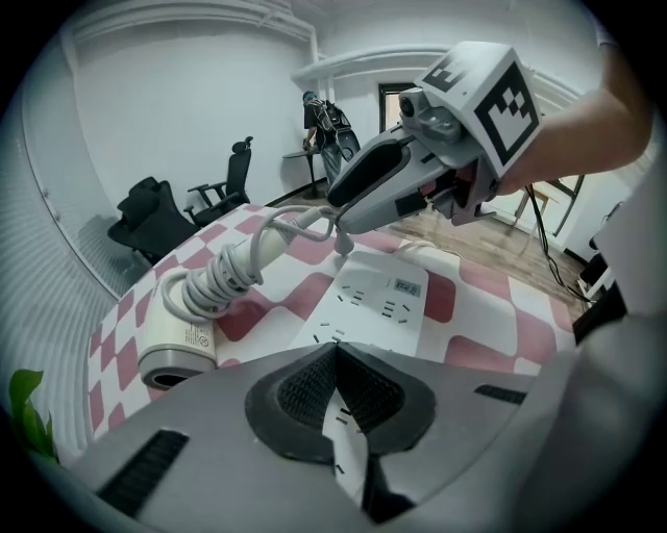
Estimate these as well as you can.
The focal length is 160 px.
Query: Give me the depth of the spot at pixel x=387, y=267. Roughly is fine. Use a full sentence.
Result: The spot at pixel x=387, y=267 appears at a camera distance of 0.17 metres.
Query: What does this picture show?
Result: It shows grippers working over a checked tablecloth with a white power strip and a corded hair dryer on it, in a white-walled room.
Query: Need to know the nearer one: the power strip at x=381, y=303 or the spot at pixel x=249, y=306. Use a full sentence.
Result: The power strip at x=381, y=303 and the spot at pixel x=249, y=306 differ in depth, and the closer of them is the power strip at x=381, y=303.
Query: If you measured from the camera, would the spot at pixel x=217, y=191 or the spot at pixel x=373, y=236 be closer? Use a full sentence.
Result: In this photo, of the spot at pixel x=217, y=191 and the spot at pixel x=373, y=236, the one closer to the camera is the spot at pixel x=373, y=236.
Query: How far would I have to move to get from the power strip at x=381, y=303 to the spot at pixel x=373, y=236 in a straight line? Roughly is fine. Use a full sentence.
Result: Between the power strip at x=381, y=303 and the spot at pixel x=373, y=236, the distance is 0.15 metres.
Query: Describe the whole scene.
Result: A table with a pink and white checked cloth holds a white power strip and a white hair dryer with its cord wrapped around it. A hand-held gripper with a black and white marker cube reaches over the table, and another gripper's jaws are in the foreground. Behind the table are black office chairs, a person standing near the wall, and white walls with pipes.
